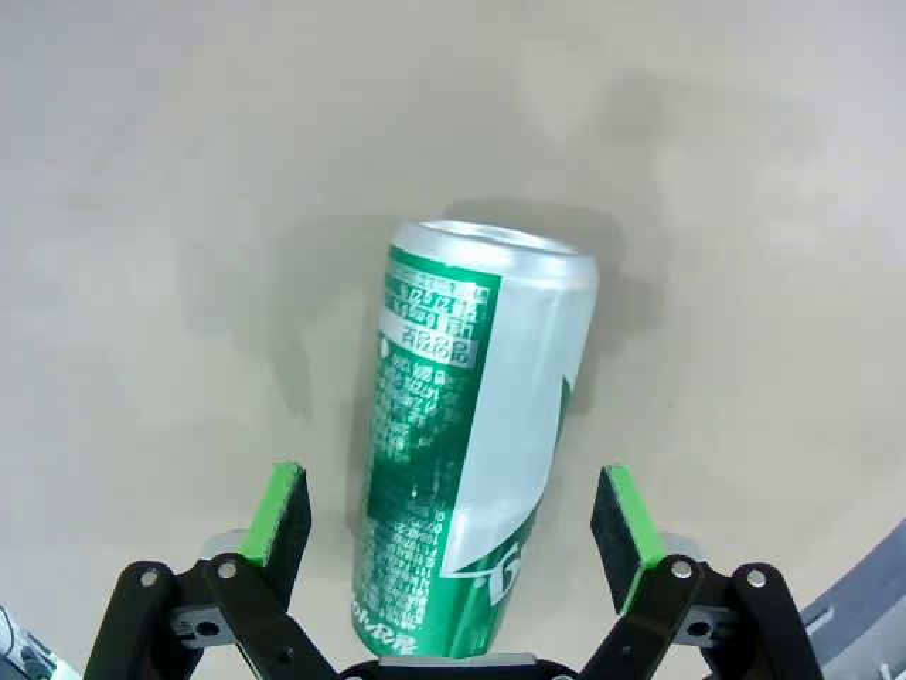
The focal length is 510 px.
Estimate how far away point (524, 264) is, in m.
0.101
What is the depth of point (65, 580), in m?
0.192
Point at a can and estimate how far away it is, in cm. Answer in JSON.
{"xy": [489, 305], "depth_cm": 10.2}
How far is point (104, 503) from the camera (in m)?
0.175
